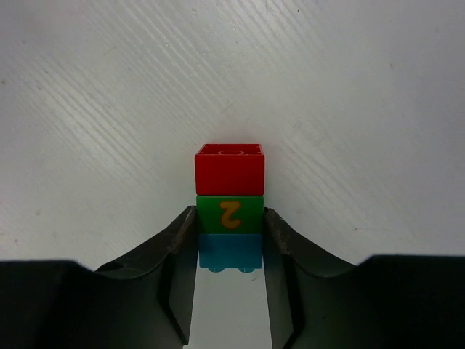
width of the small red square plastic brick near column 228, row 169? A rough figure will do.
Maybe 31 millimetres.
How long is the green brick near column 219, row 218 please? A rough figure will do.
30 millimetres or so.
